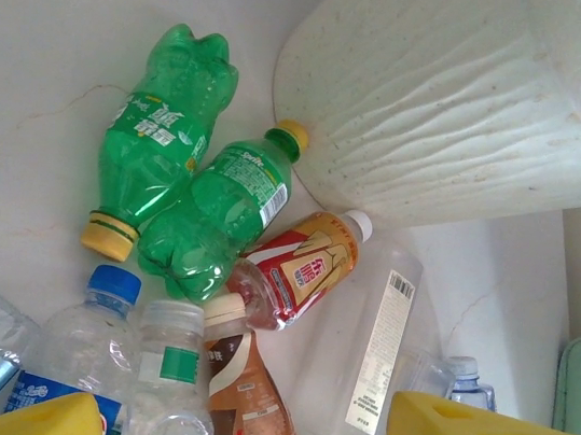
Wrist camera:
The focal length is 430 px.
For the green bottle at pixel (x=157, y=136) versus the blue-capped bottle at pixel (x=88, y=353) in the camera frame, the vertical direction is up.
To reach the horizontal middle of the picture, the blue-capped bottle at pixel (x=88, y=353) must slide right.
